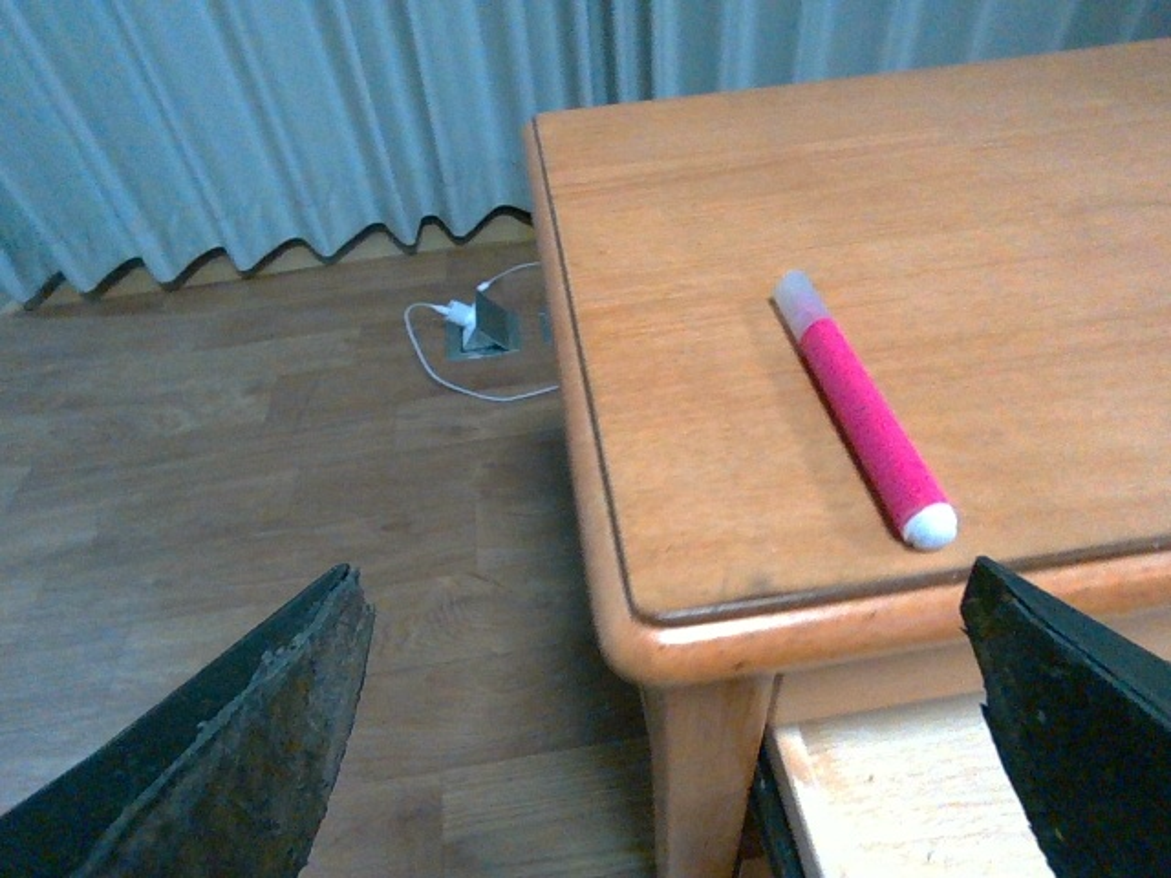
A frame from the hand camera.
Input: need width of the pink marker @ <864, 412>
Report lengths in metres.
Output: About 0.017 metres, judging by the image.
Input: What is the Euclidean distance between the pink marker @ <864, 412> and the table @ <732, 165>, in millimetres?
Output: Roughly 254 millimetres.
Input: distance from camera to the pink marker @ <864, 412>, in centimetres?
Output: It's roughly 23.9 centimetres from the lens.
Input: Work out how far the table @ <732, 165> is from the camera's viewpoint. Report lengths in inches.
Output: I'd estimate 17.2 inches.
